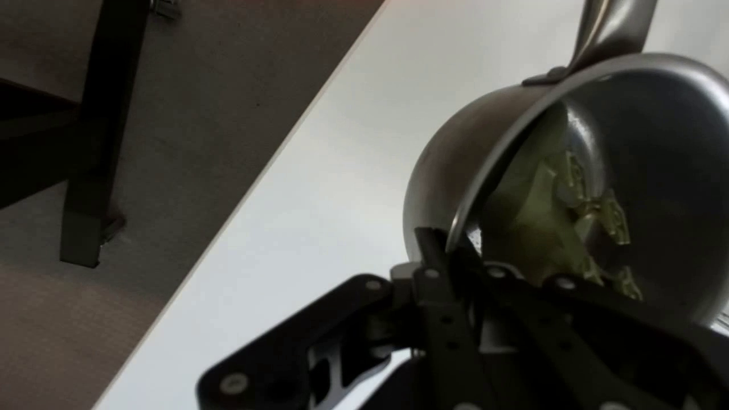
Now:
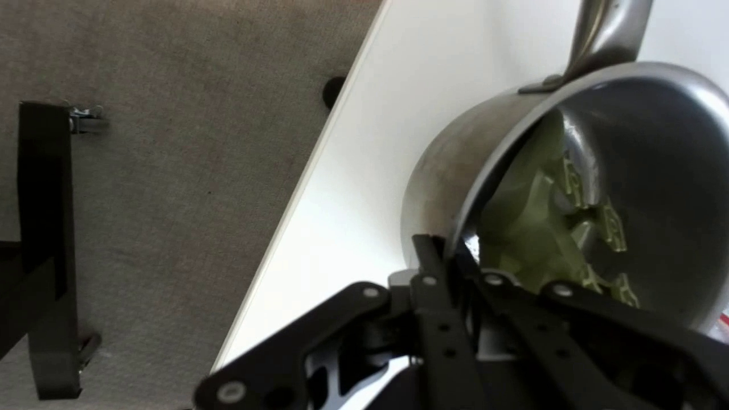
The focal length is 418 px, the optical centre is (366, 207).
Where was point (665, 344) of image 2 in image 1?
on the gripper
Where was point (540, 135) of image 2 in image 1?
moved
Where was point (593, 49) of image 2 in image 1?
moved
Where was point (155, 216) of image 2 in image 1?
[203, 115]
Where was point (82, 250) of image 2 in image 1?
[129, 131]
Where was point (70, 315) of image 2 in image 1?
[107, 186]
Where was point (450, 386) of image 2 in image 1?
on the gripper
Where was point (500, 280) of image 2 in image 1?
on the gripper
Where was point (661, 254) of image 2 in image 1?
moved
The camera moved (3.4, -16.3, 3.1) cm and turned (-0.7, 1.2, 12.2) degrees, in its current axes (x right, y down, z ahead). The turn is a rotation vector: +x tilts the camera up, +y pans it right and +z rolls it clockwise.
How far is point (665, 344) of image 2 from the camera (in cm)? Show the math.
Match in image 1: it moves with the camera, so can't triangulate
Estimated depth ≈ 9.6 cm
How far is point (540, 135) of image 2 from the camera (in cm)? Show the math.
Match in image 1: it moved, so can't triangulate
Estimated depth ≈ 18.2 cm
